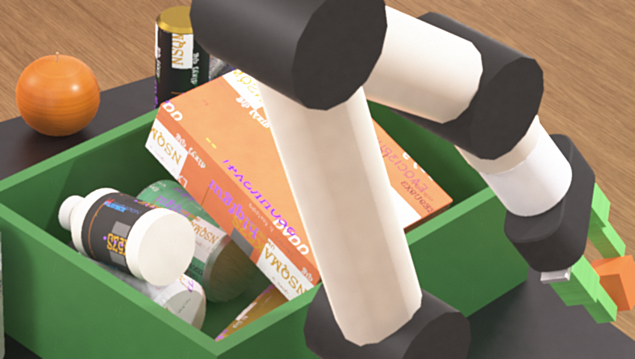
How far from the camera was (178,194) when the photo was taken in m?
1.835

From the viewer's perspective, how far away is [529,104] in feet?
4.948

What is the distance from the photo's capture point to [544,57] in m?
3.718

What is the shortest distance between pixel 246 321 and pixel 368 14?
1.868ft

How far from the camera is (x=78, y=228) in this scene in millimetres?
1704

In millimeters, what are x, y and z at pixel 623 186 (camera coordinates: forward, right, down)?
(3367, 499, 12)

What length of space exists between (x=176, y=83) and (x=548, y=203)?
21.37 inches

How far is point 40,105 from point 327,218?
2.389 ft

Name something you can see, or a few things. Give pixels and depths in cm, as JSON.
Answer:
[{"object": "cube", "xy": [618, 280], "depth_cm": 167.9}]

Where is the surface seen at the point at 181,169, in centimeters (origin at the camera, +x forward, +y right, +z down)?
(178.1, -11.7, -0.9)

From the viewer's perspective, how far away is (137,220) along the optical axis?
1.664m

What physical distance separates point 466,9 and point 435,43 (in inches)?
97.99

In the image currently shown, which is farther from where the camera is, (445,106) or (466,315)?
(466,315)

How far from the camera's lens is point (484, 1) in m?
3.893

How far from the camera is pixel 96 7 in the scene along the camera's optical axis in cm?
378.8

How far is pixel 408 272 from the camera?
1414 millimetres

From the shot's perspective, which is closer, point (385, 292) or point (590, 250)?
point (385, 292)

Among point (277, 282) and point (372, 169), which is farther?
point (277, 282)
